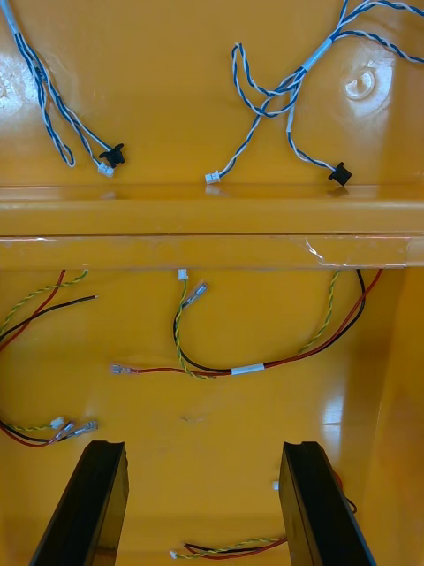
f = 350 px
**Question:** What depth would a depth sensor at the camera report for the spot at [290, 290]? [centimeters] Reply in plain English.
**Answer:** Relative to the camera, the spot at [290, 290] sits at a depth of 23.0 centimetres.

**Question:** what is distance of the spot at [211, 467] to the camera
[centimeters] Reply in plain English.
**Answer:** In camera coordinates, the spot at [211, 467] has a depth of 27.2 centimetres.

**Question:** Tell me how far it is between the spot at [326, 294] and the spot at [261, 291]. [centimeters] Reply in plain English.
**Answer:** As the crow flies, the spot at [326, 294] to the spot at [261, 291] is 4.4 centimetres.

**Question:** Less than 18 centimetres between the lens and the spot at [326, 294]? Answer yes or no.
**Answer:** No.

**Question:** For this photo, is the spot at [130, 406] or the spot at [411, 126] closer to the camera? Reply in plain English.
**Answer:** For the spot at [130, 406] versus the spot at [411, 126], closer to the camera is the spot at [411, 126].

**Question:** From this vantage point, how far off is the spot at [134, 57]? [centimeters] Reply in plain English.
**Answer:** The z-distance from the camera to the spot at [134, 57] is 18.8 centimetres.

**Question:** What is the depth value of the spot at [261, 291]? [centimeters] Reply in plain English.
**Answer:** The z-distance from the camera to the spot at [261, 291] is 23.0 centimetres.

